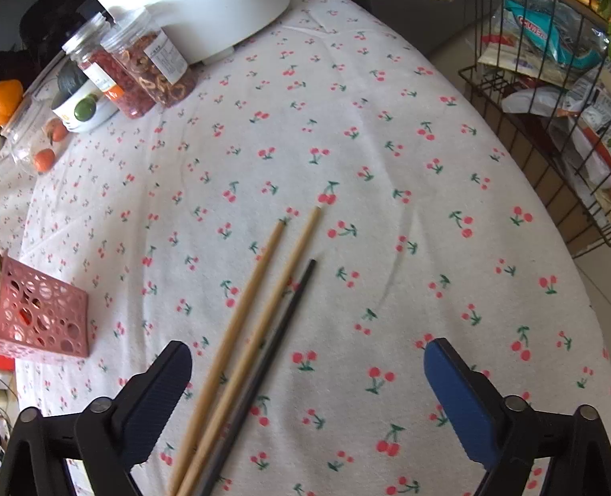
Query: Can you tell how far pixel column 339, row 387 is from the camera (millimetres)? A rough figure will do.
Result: 148 mm
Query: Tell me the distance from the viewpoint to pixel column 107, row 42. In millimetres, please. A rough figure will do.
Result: 195 mm
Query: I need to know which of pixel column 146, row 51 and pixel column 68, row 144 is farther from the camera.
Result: pixel column 68, row 144
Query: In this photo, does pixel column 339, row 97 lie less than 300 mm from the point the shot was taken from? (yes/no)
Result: yes
